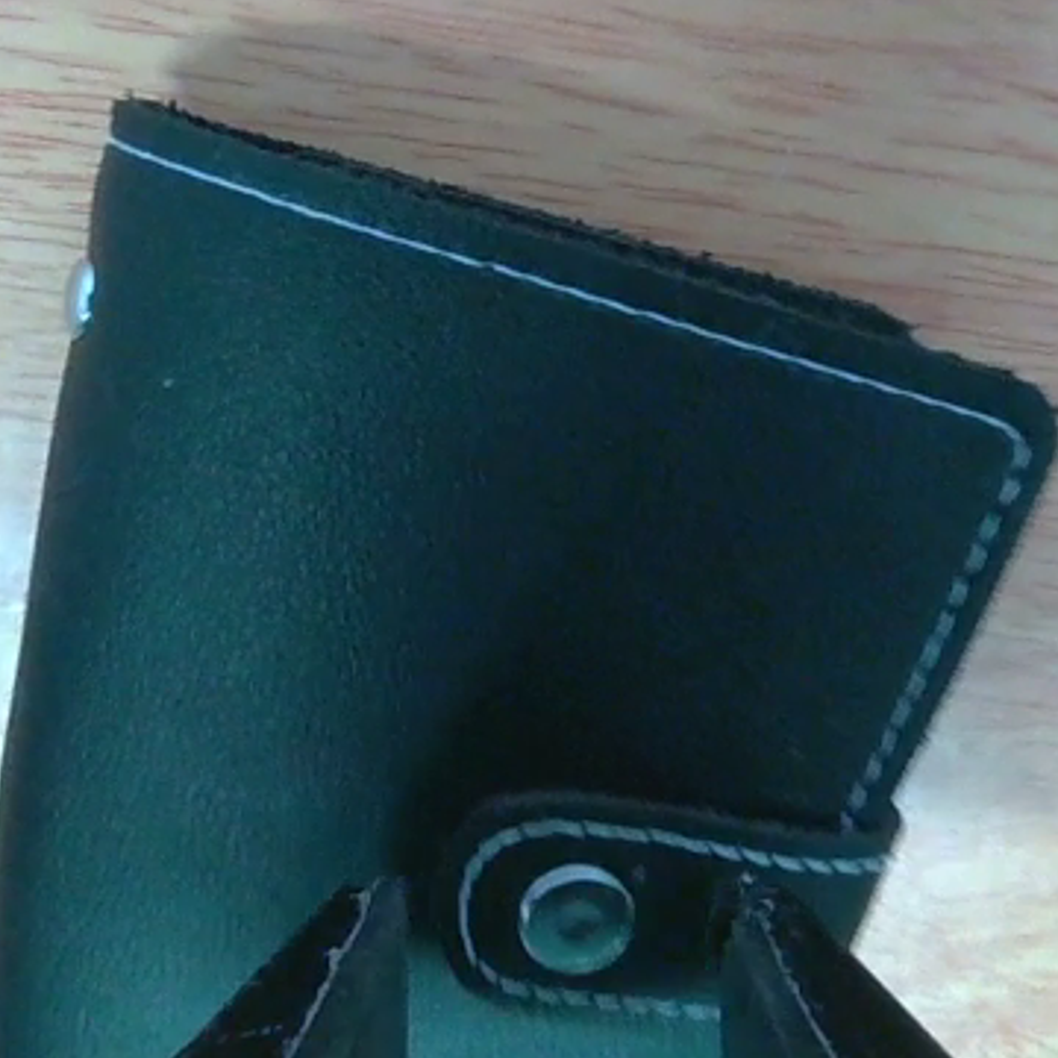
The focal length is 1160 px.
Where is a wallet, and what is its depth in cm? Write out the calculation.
Location: (527, 562)
Opposite edges: (24, 635), (876, 875)
Apparent size = √((876 - 24)² + (875 - 635)²) = 885 px
Physical size ≈ 7.7 cm
Depth = focal length × physical size / apparent size = 1160 × 7.7 / 885 = 10.1 cm
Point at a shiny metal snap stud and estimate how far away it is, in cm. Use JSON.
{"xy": [574, 912], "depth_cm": 9.6}
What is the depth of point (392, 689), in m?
0.096
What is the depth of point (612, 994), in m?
0.100
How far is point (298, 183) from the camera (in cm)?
8.6
